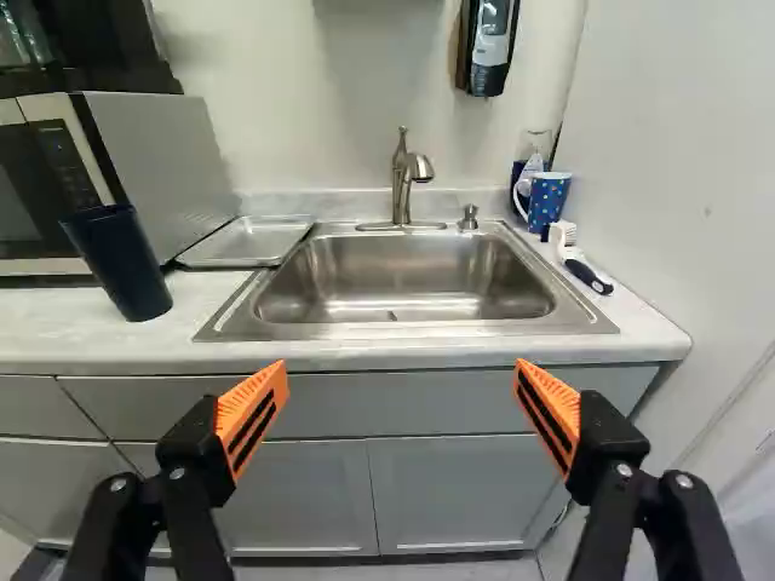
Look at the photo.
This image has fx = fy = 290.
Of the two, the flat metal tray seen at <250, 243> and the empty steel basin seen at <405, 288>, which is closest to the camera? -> the flat metal tray
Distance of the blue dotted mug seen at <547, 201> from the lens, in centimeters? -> 72.2 cm
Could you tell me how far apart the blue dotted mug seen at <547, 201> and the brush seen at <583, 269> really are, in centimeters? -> 25.4 cm
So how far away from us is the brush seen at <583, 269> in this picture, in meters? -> 0.555 m
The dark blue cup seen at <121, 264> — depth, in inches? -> 16.4 in
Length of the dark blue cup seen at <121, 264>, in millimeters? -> 187 mm
